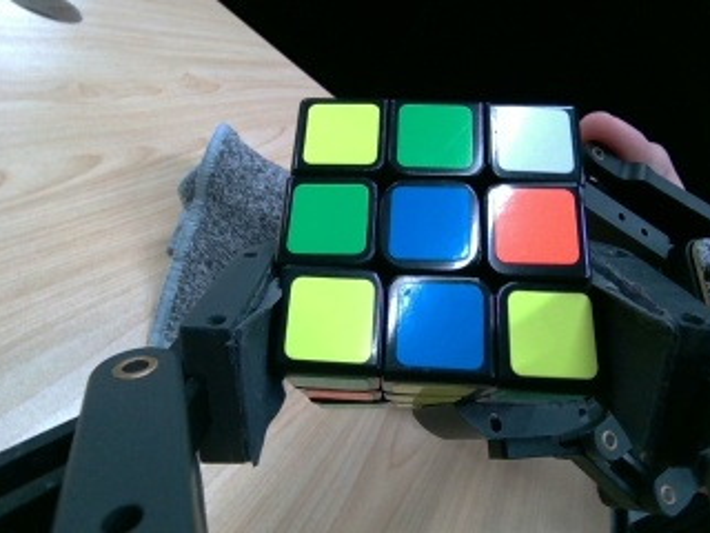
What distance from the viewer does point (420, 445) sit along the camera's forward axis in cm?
24.0

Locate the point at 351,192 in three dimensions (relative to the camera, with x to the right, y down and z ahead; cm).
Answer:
(-0.1, -1.4, 9.3)

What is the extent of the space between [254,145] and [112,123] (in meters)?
0.101

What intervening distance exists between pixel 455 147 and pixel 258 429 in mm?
63

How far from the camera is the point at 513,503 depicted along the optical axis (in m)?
0.244

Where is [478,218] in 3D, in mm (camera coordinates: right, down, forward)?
(23, -9, 88)

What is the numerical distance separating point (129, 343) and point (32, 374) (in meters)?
0.035

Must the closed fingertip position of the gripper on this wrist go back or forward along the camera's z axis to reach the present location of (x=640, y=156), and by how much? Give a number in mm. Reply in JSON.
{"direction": "forward", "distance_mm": 70}

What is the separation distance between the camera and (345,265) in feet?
0.293

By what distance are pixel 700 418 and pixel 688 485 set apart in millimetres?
77

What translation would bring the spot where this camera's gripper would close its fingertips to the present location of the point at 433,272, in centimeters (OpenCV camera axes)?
(-0.1, -0.1, -2.4)

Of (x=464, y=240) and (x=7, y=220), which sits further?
(x=7, y=220)

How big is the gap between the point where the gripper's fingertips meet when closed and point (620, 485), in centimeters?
8.3

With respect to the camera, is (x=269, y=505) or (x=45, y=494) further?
(x=269, y=505)

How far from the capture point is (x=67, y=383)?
17.6cm

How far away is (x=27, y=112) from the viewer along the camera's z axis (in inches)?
10.52

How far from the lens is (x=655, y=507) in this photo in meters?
0.123

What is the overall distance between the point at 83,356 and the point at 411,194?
154 mm

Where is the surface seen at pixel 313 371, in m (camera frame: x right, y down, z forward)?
(-0.007, 0.018, 0.084)

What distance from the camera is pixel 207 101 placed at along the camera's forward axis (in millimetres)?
384

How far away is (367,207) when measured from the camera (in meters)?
0.092

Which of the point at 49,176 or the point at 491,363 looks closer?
the point at 491,363

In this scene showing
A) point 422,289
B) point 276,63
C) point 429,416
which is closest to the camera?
point 422,289

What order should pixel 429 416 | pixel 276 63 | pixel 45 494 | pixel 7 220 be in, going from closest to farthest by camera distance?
pixel 45 494
pixel 429 416
pixel 7 220
pixel 276 63

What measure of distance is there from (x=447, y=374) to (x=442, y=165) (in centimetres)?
3.9

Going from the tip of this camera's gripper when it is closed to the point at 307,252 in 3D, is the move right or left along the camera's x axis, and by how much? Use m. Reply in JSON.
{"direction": "left", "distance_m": 0.024}

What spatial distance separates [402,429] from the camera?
0.241 meters
